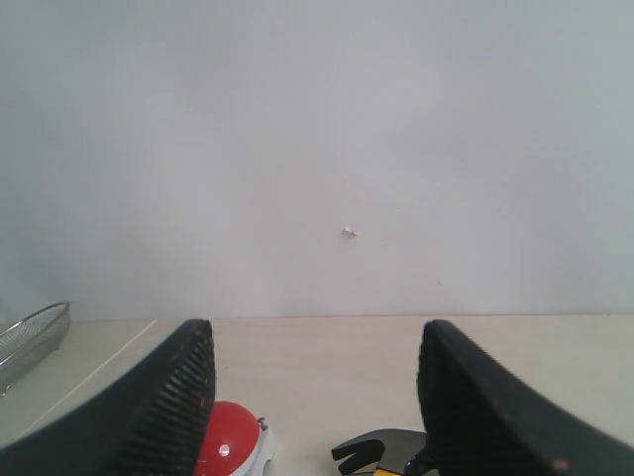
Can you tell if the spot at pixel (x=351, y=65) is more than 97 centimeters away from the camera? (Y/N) N
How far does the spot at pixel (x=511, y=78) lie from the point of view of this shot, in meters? 0.413
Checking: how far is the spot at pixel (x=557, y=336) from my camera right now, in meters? 0.447
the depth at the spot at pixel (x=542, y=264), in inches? 18.9
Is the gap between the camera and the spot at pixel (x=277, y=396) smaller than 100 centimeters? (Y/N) Y
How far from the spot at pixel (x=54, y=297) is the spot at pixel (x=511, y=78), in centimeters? 72.1
